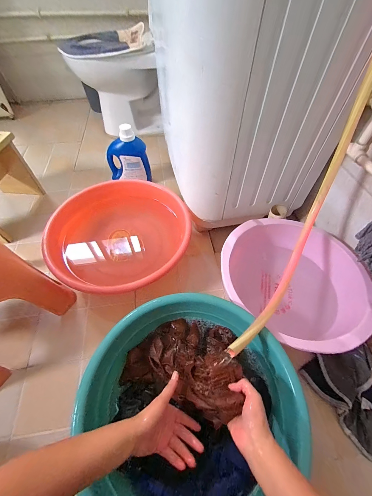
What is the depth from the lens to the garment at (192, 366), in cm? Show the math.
Edges: (127, 353), (243, 405)
Real size parallel to the image plane ≈ 27.5 cm
Size in pixels = √((243 − 127)² + (405 − 353)²) = 127 px
Focal length ≈ 220 px
Distance from the camera = focal length × real size / size in pixels = 220 × 27.5 / 127 = 47.6 cm
